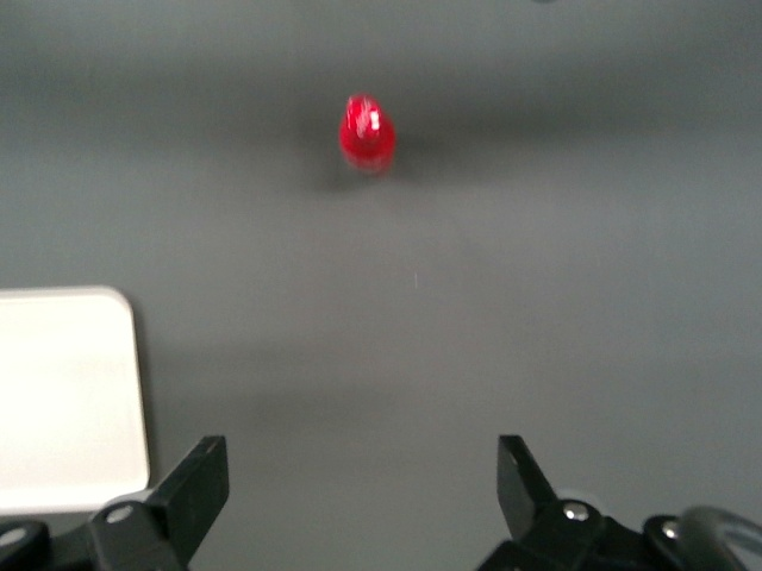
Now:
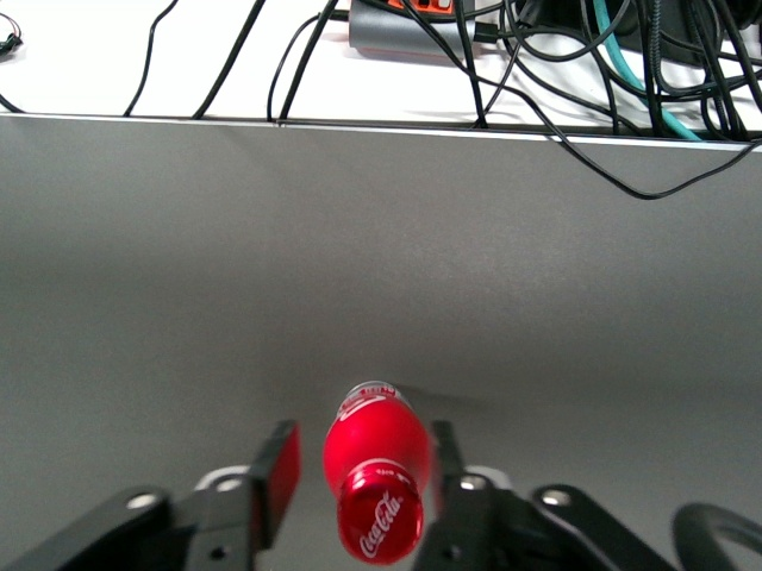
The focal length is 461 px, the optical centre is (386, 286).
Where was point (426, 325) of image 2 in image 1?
[394, 93]
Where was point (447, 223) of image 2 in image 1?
[404, 23]
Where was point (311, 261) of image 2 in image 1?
[318, 55]
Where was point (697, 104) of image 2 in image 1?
out of view
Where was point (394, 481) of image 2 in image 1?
moved
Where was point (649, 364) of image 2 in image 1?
[537, 112]
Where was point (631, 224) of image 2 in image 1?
[528, 16]
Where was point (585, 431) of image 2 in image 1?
[495, 156]
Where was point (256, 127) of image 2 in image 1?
out of view
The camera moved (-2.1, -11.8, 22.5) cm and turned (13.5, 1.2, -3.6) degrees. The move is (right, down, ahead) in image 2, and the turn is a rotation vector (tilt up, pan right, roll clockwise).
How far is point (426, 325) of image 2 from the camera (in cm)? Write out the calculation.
Same point in image 1: (394, 93)
Lens distortion: small
Without the rotation = (394, 93) rotated by (-13.5, -1.2, 3.6) degrees = (392, 212)
Disparity in y = 212 - 325 = -113 px
Pixels from centre = 212 - 286 = -74 px
Depth = (focal length × move down - pixels from centre × move ahead) / disparity = (461 × (-11.8) - (-74) × 22.5) / (-113) = (-5439.8 - (-1665)) / (-113) = -3774.8 / (-113) = 33.4 cm
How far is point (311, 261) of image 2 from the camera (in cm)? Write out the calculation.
Same point in image 1: (318, 55)
Lens distortion: small
Without the rotation = (318, 55) rotated by (-13.5, -1.2, 3.6) degrees = (324, 174)
Disparity in y = 174 - 261 = -87 px
Pixels from centre = 174 - 286 = -112 px
Depth = (focal length × move down - pixels from centre × move ahead) / disparity = (461 × (-11.8) - (-112) × 22.5) / (-87) = (-5439.8 - (-2520)) / (-87) = -2919.8 / (-87) = 33.6 cm
